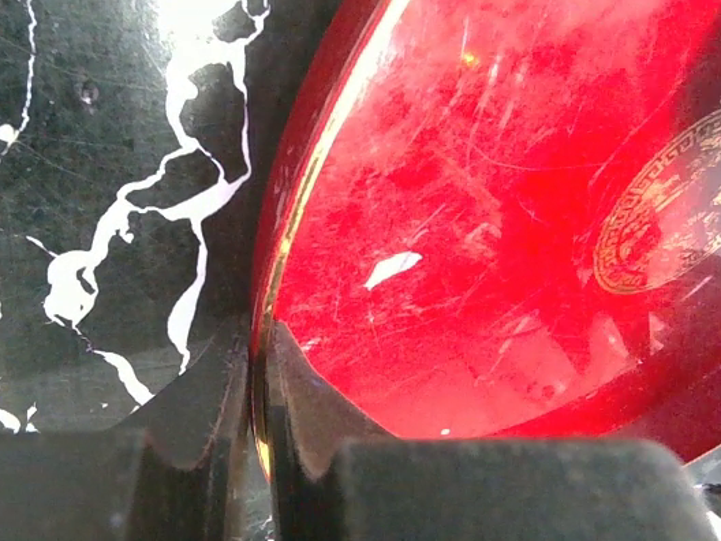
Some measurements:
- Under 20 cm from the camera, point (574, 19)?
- yes
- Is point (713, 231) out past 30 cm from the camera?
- no
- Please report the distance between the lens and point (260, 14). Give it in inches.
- 4.1 in
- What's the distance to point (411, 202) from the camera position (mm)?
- 137 mm
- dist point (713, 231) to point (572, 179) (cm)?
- 6.9 cm
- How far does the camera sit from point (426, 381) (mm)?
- 187 mm
